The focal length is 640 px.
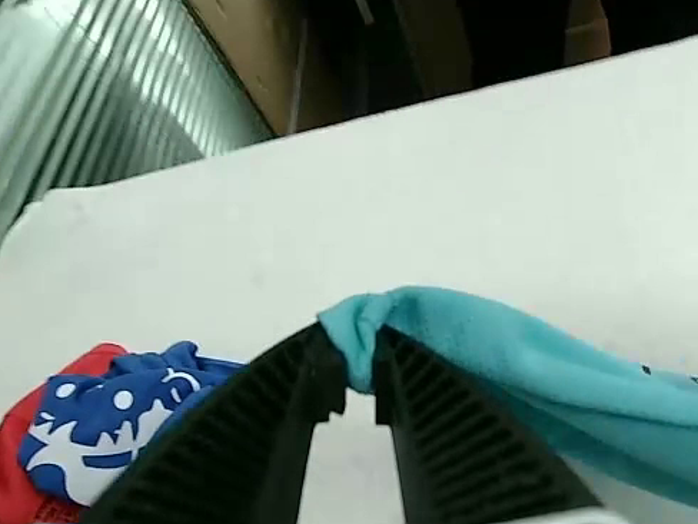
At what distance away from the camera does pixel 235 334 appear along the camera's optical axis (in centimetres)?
51.0

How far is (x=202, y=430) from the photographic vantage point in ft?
0.329

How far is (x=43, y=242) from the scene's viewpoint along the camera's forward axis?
66.8cm

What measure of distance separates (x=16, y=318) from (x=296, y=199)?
27.7 centimetres

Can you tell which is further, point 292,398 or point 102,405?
point 102,405

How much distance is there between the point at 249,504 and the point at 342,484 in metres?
0.334

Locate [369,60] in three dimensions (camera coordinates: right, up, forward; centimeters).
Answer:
(6.7, 64.7, 206.4)

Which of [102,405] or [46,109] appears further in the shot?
[46,109]

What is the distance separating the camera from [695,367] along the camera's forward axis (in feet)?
1.234

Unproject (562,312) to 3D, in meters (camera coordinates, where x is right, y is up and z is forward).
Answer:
(0.143, -0.034, 0.427)

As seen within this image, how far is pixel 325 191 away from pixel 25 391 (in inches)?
11.68

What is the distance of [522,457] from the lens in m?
0.092

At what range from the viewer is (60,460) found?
396 mm

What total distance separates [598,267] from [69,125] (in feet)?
2.868

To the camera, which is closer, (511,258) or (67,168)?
(511,258)

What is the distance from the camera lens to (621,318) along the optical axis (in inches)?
16.16

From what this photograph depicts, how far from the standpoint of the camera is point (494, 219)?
49.5cm

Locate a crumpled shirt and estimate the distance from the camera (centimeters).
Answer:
[87,443], 40.3 centimeters
